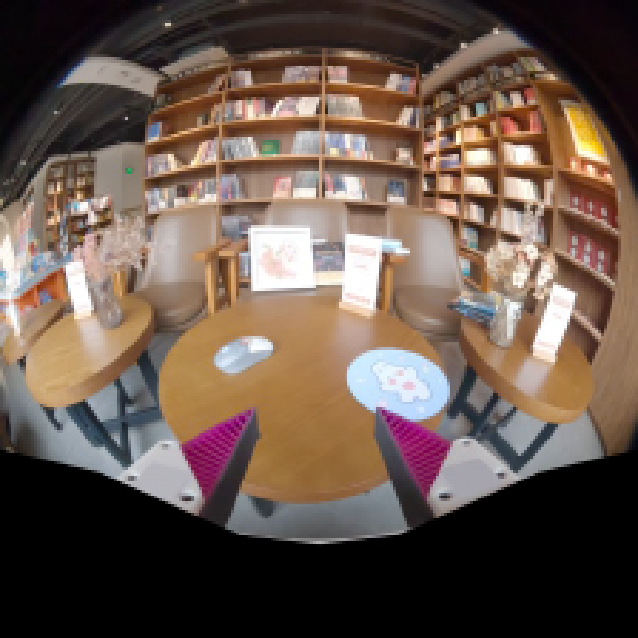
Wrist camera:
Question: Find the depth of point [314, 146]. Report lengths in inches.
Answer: about 65.7 inches

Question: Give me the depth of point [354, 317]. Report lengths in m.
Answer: about 0.673 meters

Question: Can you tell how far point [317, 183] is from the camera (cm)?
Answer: about 184.5 centimeters

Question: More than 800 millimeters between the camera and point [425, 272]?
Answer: yes

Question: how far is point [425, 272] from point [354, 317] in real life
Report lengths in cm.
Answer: about 79.3 centimeters

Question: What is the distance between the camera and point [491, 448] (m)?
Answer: about 0.732 meters

